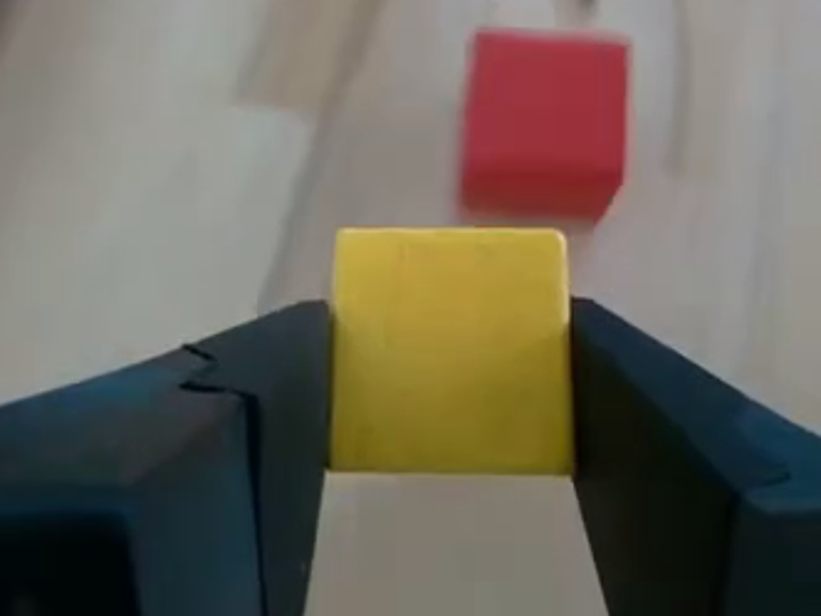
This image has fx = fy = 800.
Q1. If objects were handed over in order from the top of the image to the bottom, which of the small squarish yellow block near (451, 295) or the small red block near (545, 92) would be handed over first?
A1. the small red block

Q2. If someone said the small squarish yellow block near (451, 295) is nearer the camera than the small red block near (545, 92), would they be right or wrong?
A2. right

